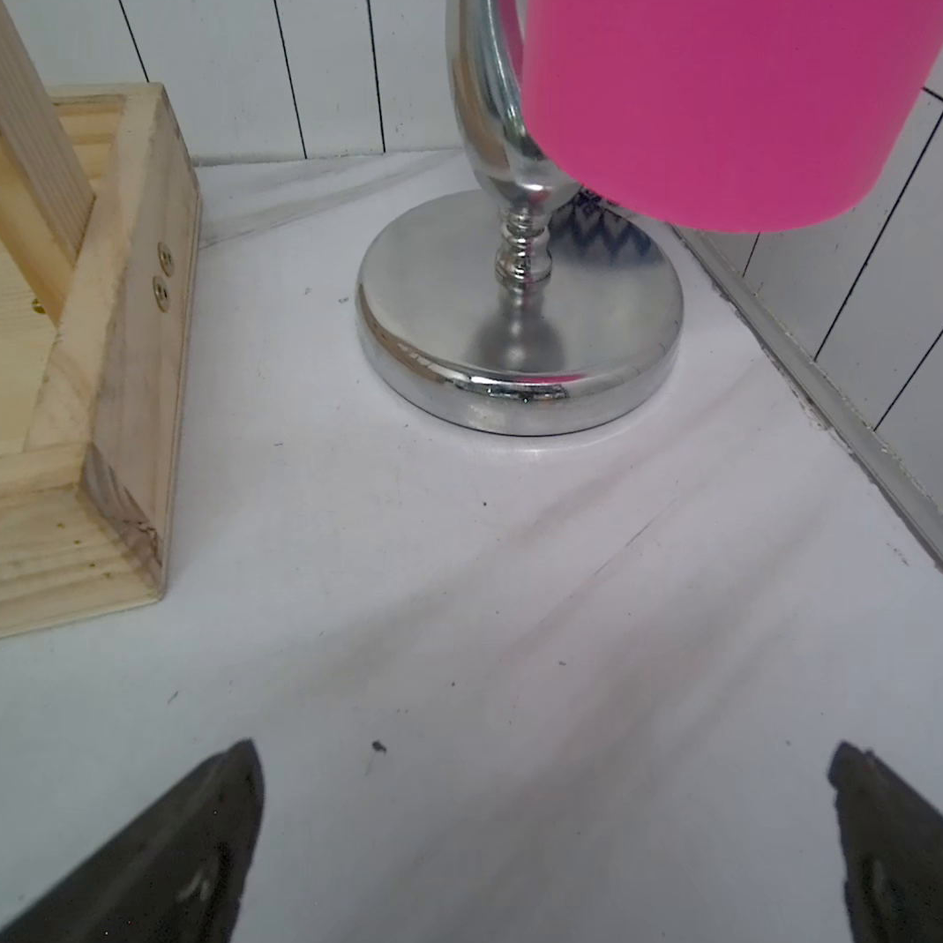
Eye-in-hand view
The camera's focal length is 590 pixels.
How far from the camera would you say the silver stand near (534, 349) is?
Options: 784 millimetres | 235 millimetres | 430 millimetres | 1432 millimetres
235 millimetres
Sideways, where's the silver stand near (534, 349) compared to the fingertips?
5 millimetres left.
